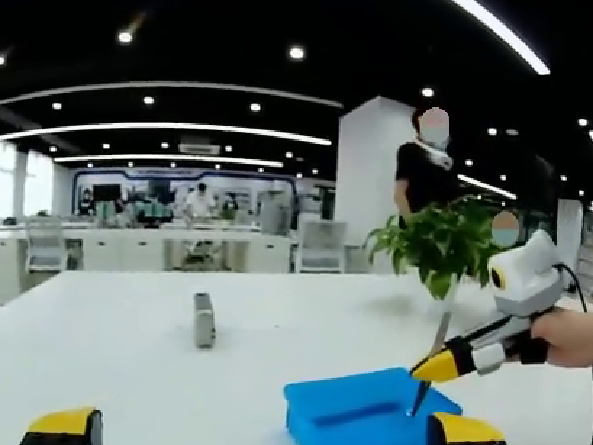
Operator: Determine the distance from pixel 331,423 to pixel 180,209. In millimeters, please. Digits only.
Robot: 5250
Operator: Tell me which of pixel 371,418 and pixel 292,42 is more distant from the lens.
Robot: pixel 292,42
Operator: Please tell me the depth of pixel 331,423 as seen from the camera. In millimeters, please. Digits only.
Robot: 288
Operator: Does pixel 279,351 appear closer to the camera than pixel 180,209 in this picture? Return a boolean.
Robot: true
